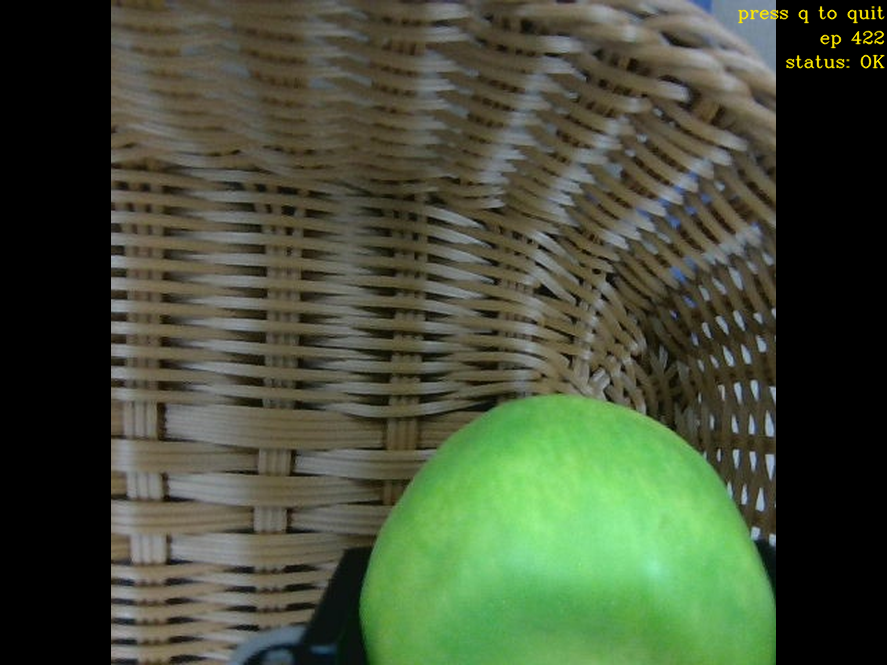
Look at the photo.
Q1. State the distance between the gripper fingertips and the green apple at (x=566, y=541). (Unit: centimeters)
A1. 5.1 cm

